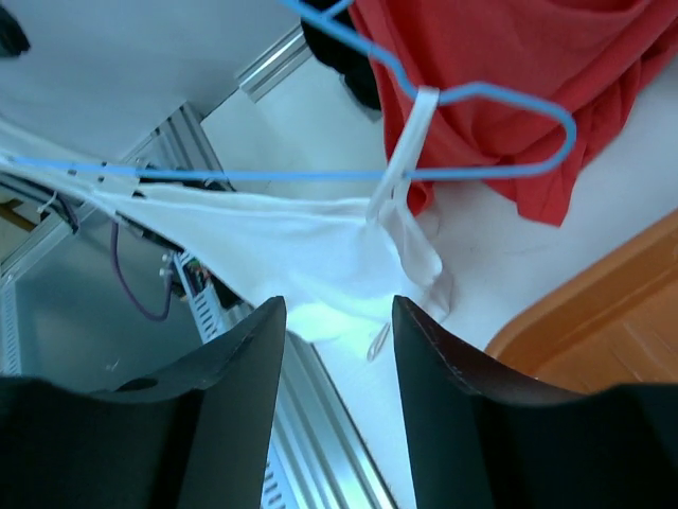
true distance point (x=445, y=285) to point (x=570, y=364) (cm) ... 12.8
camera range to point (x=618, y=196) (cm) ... 38.6
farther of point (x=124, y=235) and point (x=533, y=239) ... point (x=124, y=235)
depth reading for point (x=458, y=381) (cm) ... 7.5
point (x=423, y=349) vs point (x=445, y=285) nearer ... point (x=423, y=349)
